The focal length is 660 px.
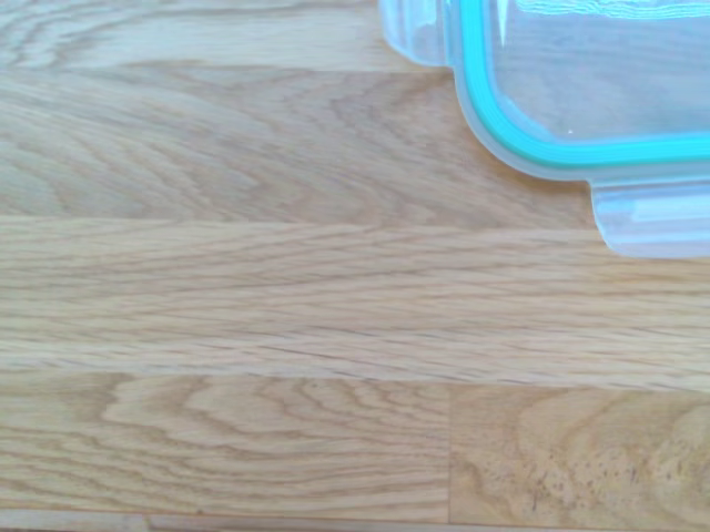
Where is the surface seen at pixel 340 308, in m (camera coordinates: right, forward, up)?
(-0.008, 0.216, -0.013)

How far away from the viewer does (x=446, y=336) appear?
21.5cm

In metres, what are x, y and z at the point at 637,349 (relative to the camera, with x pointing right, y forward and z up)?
(0.087, 0.213, -0.025)

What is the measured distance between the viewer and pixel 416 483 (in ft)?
0.698

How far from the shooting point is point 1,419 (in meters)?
0.218

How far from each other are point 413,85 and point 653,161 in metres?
0.079

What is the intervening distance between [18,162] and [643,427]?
0.722 ft

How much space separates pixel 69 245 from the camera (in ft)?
0.722

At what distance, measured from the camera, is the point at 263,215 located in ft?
0.718

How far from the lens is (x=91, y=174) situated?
0.725 ft

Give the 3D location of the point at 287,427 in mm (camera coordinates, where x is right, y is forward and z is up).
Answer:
(-25, 215, -51)

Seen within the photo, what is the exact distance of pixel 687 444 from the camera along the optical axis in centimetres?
21.1

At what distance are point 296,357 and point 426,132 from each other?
0.085 metres

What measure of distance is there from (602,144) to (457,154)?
0.045 metres

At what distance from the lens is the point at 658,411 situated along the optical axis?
0.695 feet

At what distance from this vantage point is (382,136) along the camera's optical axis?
0.219 meters

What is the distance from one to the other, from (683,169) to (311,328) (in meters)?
0.128

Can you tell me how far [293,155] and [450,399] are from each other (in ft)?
0.311
